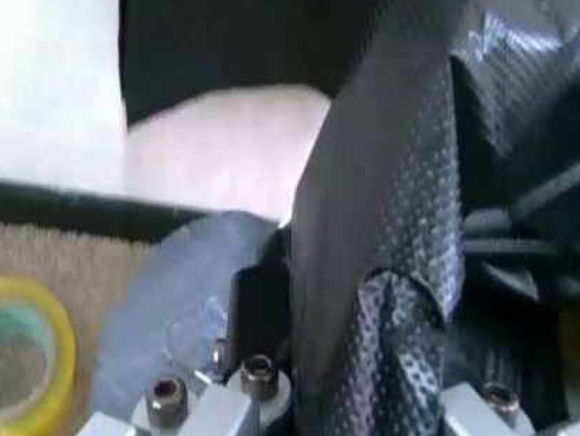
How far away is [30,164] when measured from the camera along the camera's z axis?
44.9 cm

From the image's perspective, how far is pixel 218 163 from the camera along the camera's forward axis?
493 mm

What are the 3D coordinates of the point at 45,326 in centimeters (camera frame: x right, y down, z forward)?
(-23.4, 7.8, 42.0)

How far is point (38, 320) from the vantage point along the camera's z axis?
421mm

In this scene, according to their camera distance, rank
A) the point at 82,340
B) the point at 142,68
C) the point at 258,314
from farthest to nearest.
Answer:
the point at 82,340 → the point at 142,68 → the point at 258,314

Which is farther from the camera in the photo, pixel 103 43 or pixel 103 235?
pixel 103 235

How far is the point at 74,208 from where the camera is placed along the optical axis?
19.50 inches

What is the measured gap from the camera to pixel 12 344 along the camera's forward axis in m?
0.44

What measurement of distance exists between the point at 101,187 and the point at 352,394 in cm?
46.3

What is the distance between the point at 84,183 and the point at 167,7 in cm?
22.8

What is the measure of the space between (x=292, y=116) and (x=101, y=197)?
22.2 cm

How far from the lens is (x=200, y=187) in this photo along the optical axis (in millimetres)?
515

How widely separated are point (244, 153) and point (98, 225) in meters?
0.19

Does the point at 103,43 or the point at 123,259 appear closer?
the point at 103,43

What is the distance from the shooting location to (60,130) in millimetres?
426

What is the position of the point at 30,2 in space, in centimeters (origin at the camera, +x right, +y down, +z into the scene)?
(-19.7, -12.2, 34.1)

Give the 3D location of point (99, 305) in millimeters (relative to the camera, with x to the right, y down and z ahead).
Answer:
(-213, 73, 496)

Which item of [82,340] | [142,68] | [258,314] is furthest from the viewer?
[82,340]

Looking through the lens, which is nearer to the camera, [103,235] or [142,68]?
[142,68]

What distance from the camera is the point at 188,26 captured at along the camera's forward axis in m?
0.33

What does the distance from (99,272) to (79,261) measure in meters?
0.02

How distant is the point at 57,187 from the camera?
0.48m
